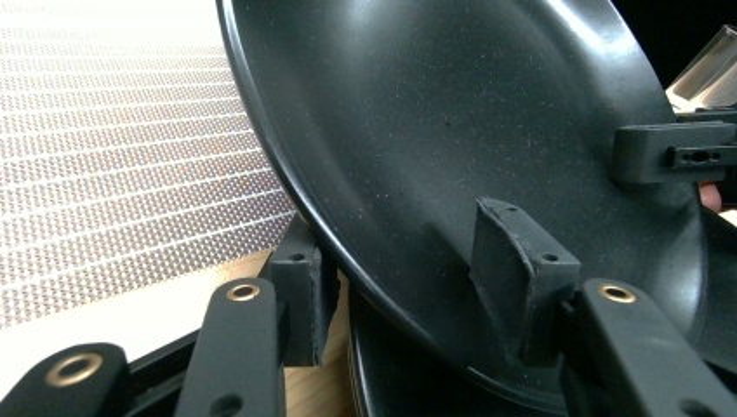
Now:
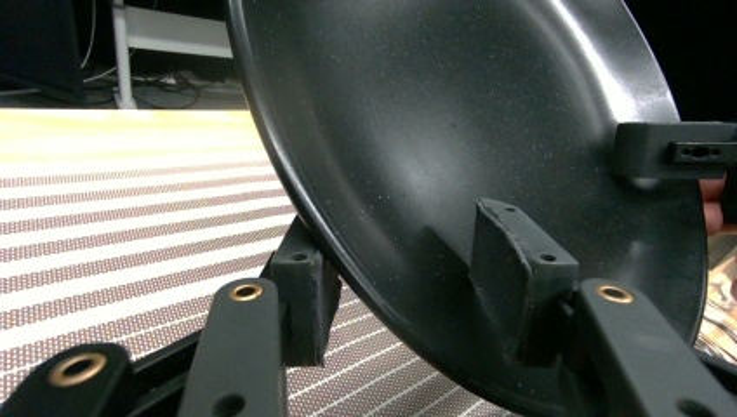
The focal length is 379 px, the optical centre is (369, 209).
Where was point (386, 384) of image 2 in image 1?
hidden
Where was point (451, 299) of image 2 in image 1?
on the gripper
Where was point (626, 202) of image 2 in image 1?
moved
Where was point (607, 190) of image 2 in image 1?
moved
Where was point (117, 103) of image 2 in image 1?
out of view
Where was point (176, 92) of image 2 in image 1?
out of view
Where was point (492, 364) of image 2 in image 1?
on the gripper
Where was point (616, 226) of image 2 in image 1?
moved
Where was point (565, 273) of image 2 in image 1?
on the gripper
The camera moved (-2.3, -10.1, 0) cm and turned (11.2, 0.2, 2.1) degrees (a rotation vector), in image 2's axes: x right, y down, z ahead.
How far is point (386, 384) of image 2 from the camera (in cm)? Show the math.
In image 1: hidden, so can't triangulate
Estimated depth ≈ 20.6 cm
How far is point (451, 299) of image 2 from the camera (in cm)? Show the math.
In image 1: it moves with the camera, so can't triangulate
Estimated depth ≈ 9.6 cm
